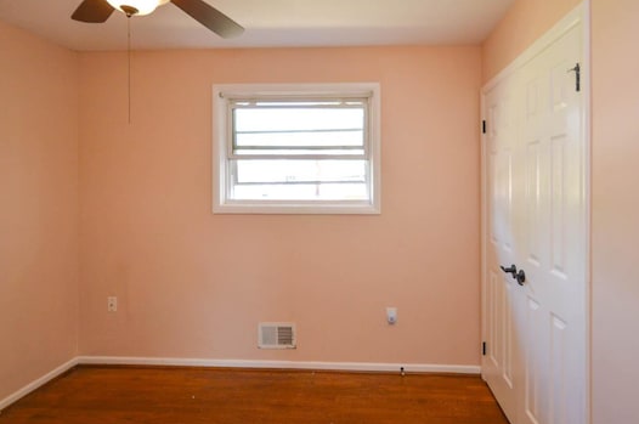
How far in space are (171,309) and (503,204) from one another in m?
2.46

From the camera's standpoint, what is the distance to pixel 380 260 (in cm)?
271

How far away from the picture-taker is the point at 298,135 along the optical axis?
277cm

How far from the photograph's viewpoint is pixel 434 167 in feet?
8.77

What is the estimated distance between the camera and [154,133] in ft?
8.80

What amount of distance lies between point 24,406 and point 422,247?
9.43 ft

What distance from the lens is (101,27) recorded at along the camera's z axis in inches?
88.6

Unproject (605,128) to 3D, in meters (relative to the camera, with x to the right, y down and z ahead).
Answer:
(0.98, -0.29, 1.27)

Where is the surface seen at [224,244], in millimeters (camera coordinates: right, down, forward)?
(-739, 251, 2723)

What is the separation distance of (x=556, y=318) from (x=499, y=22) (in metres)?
1.77

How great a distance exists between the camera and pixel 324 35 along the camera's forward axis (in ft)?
7.96

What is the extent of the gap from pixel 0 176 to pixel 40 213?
1.24 feet

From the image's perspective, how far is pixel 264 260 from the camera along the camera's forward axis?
2.73 metres

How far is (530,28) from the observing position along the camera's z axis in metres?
1.86

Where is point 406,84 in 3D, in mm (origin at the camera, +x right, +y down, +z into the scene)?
(638, -948, 2651)

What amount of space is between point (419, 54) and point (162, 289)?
2.64m

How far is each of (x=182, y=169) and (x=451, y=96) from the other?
209 centimetres

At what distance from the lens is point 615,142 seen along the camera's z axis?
1.23 meters
